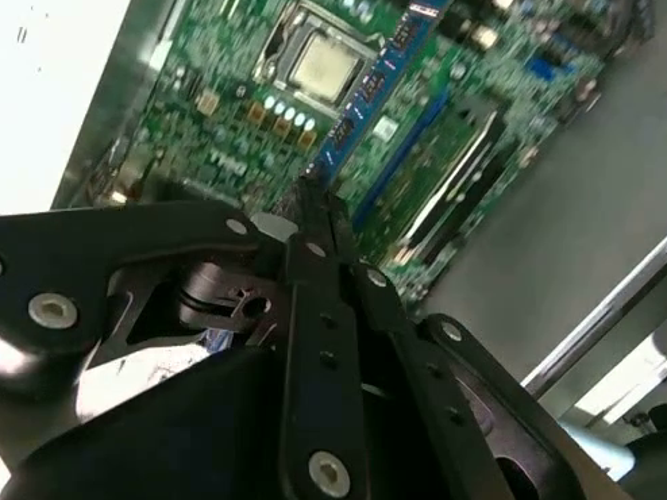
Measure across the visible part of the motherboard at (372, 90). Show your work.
True size ≈ 25.7 cm
Endpoints: (166, 27), (543, 142)
Size in the image = √((543 − 166)² + (142 − 27)²) = 394 px
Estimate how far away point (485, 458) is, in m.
0.080
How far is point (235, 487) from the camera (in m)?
0.066
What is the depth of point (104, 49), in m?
0.192
